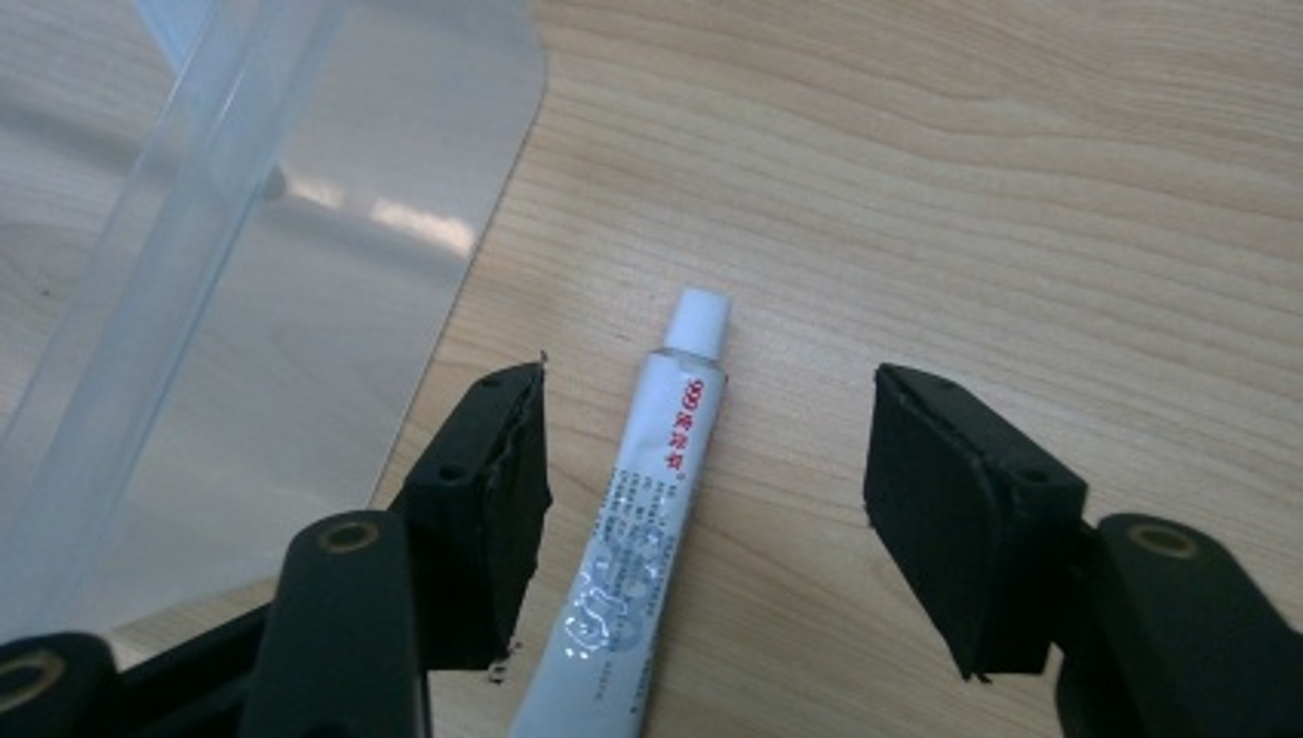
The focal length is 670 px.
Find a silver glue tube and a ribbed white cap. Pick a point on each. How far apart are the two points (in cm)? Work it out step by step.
Silver glue tube: at (585, 699), depth ≈ 15.9 cm
Ribbed white cap: at (699, 324), depth ≈ 16.6 cm
Offset in the image plane ≈ 9.4 cm
Depth offset = 16.6 - 15.9 = 0.7 cm
Total distance = √(offset in the image plane² + depth offset²) = √(9.4² + 0.7²) = 9.4 cm
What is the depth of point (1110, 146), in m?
0.180
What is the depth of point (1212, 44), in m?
0.182
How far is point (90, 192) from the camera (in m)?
0.202
